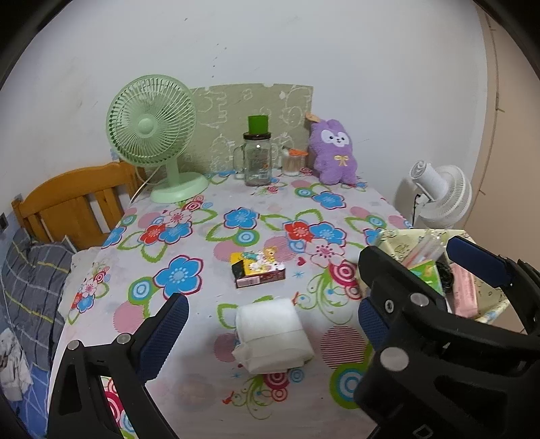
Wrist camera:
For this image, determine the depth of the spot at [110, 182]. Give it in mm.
528
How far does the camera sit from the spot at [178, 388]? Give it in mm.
162
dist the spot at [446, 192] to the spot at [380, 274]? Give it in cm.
79.9
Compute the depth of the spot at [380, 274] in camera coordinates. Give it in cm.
8.0
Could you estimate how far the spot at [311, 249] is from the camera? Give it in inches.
13.5
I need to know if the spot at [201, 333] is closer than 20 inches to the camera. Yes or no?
Yes
